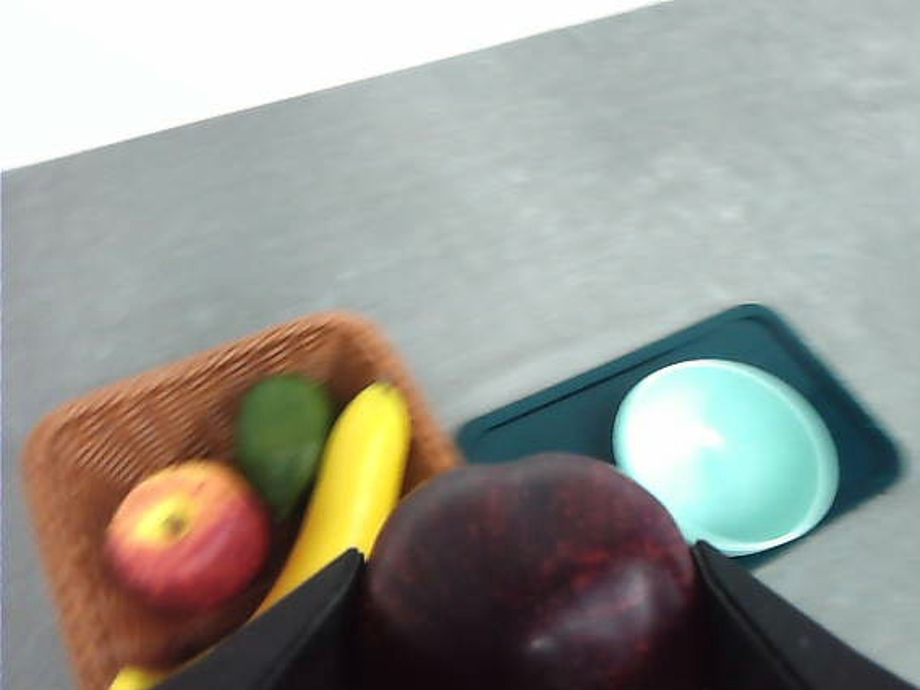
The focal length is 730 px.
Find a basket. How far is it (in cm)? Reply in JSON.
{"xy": [97, 470], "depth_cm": 39.5}
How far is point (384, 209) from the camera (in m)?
0.577
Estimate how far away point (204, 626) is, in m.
0.385
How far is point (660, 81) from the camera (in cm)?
69.7
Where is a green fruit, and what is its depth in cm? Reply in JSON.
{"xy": [284, 434], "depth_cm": 39.1}
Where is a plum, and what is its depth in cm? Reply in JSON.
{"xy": [533, 616], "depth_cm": 9.9}
